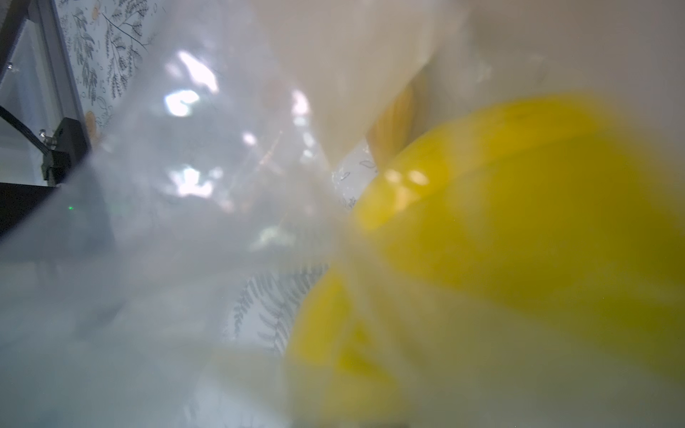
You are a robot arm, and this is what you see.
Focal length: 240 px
camera-nearest of pixel (313, 342) and pixel (497, 264) ... pixel (497, 264)
spatial distance pixel (512, 41) to pixel (313, 342) ... 6 inches
camera depth of pixel (512, 41) ... 4 inches
